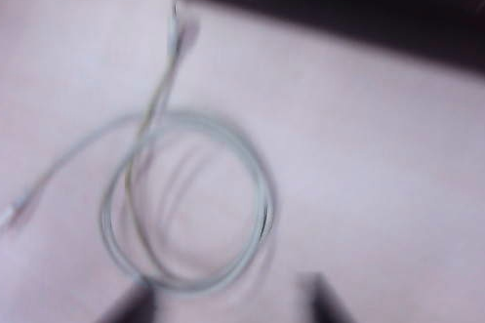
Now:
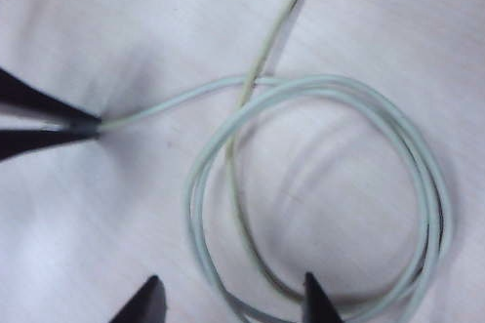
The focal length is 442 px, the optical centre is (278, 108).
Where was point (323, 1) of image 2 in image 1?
[185, 75]
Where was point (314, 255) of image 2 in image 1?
[192, 246]
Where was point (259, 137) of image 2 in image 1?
[149, 172]
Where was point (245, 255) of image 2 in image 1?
[145, 259]
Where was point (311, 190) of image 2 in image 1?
[187, 202]
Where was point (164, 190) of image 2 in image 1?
[83, 225]
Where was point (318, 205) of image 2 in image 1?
[192, 211]
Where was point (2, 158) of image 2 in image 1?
moved
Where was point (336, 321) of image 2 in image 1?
on the gripper
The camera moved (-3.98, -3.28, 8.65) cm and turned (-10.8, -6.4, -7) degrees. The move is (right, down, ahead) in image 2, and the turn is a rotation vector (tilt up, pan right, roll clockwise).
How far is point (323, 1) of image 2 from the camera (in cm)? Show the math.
Same point in image 1: (185, 75)
Lens distortion: small
With the camera's turn undone = (185, 75) rotated by (10.8, 6.4, 7) degrees = (243, -18)
Disparity in x = 243 - 323 = -80 px
Pixels from centre = 243 - 278 = -35 px
Depth = (focal length · move right - pixels from centre · move ahead) / disparity = (442 · (-3.98) - (-35) · 8.65) / (-80) = (-1759.16 - (-302.75)) / (-80) = -1456.41 / (-80) = 18.2 cm
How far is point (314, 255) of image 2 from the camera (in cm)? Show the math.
Same point in image 1: (192, 246)
Lens distortion: small
With the camera's turn undone = (192, 246) rotated by (10.8, 6.4, 7) degrees = (234, 149)
Disparity in y = 149 - 255 = -106 px
Pixels from centre = 149 - 108 = 41 px
Depth = (focal length · move down - pixels from centre · move ahead) / disparity = (442 · (-3.28) - 41 · 8.65) / (-106) = (-1449.76 - 354.65) / (-106) = -1804.41 / (-106) = 17.0 cm
